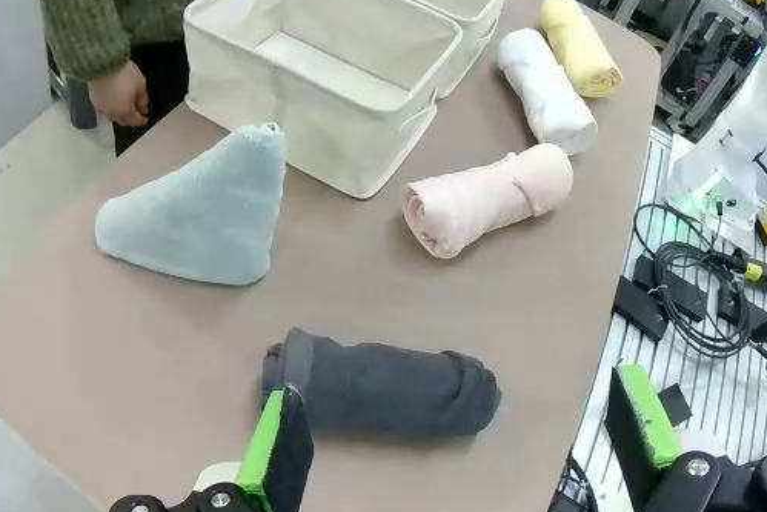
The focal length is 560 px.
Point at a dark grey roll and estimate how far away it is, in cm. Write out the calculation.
Location: (368, 386)
Opposite edges: (263, 373), (497, 408)
Apparent size = √((497 - 263)² + (408 - 373)²) = 237 px
Physical size ≈ 20.6 cm
Distance = focal length · physical size / apparent size = 560 · 20.6 / 237 = 48.7 cm
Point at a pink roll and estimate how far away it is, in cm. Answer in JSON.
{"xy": [454, 208], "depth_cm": 57.6}
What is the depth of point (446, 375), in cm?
46.4
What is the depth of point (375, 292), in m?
0.583
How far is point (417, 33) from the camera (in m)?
0.695
